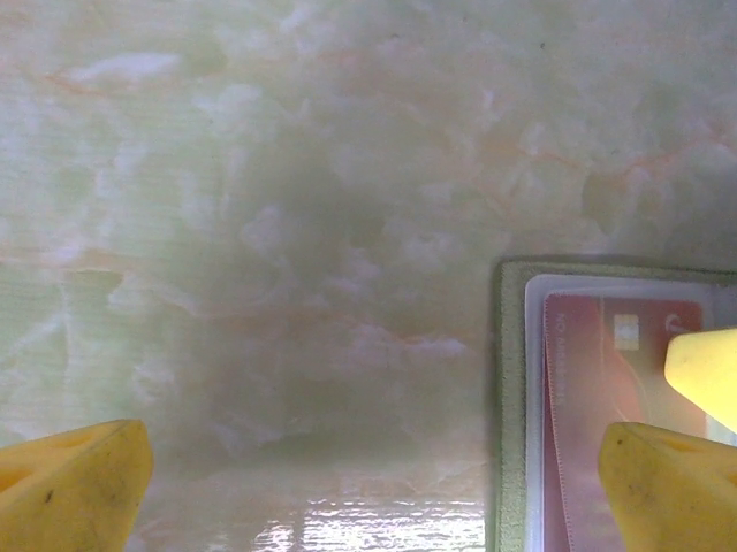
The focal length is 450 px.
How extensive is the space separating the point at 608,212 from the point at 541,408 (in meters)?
0.07

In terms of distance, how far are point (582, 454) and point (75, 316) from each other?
15.8cm

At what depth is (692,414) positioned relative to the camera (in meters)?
0.15

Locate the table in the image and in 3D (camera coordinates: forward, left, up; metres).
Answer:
(288, 230), at (0.135, 0.024, 0.013)

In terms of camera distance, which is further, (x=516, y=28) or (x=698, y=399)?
(x=516, y=28)

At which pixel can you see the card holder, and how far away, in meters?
(507, 390), 0.142 meters

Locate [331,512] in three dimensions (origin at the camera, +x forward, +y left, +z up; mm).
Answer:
(131, 11, -69)

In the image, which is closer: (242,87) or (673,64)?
(242,87)

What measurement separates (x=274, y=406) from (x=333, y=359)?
22 millimetres

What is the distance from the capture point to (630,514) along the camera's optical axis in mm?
83

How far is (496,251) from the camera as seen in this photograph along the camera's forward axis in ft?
0.48

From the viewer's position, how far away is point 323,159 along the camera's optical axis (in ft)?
0.46

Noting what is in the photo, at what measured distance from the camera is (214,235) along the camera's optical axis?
13.2 centimetres

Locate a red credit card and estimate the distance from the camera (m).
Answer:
(605, 378), 0.147 m

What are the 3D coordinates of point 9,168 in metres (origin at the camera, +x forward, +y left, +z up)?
(0.125, 0.100, 0.030)

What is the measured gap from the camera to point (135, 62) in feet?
0.43

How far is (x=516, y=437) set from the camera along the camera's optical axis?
0.14 meters

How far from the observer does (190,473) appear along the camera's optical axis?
0.415 feet

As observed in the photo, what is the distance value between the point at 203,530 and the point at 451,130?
14.1 cm
